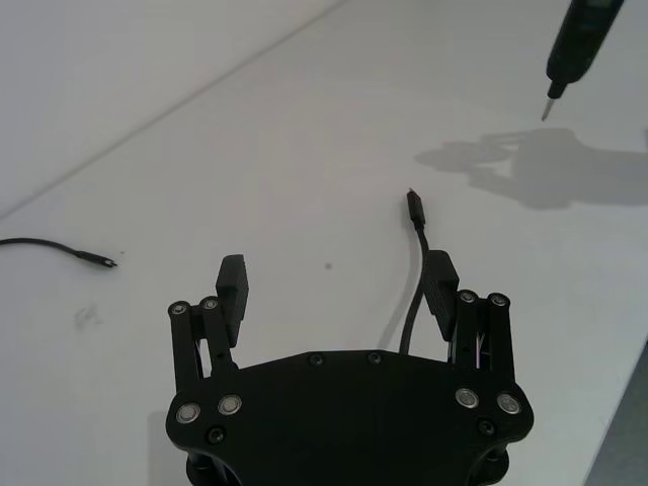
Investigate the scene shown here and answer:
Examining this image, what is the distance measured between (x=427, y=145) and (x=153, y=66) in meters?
0.360

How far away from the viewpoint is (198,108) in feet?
1.712

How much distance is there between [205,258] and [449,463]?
28.6cm

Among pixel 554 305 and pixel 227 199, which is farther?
pixel 227 199

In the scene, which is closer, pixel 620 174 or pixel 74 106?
pixel 620 174

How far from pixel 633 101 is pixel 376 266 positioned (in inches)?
10.75

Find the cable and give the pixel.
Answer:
[409, 319]

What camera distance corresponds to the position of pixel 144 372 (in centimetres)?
29.3

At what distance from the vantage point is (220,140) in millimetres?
454

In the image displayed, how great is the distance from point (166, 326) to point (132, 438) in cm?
8.4

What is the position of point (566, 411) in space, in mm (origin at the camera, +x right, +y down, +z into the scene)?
(118, 81, 192)

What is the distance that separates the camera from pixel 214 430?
9.6cm

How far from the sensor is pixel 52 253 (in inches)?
15.02

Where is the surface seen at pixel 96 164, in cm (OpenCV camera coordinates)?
(-27.1, -9.6, 47.4)

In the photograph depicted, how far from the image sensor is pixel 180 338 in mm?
138

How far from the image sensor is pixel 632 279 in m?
0.230

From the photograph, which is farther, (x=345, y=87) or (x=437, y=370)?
(x=345, y=87)

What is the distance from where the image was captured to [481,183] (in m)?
0.311
